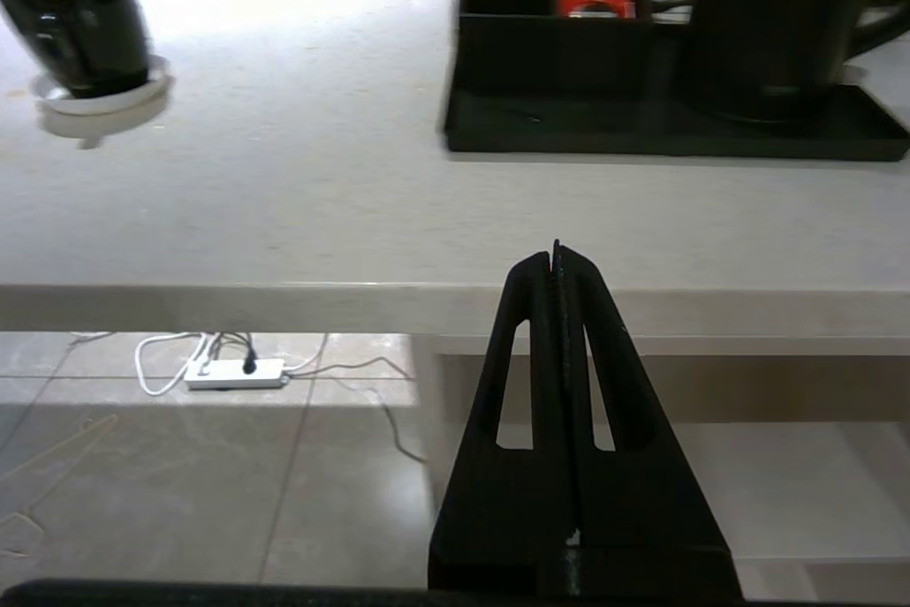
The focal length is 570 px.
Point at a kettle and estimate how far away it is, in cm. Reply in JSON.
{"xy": [772, 31], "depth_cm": 40.8}
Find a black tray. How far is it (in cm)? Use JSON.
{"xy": [564, 87], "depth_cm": 48.2}
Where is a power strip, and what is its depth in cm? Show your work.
Pixel: (218, 375)
Opposite edges: (184, 374), (282, 372)
Span in pixels = sqrt((282 - 184)**2 + (374 - 372)**2) = 98 px
True span ~ 22.2 cm
Distance = focal length * true span / span in pixels = 570 * 22.2 / 98 = 129.1 cm
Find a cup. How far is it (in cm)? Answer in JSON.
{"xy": [73, 13], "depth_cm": 40.0}
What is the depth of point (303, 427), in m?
1.208
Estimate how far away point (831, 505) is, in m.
0.631
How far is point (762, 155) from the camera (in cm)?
41.4
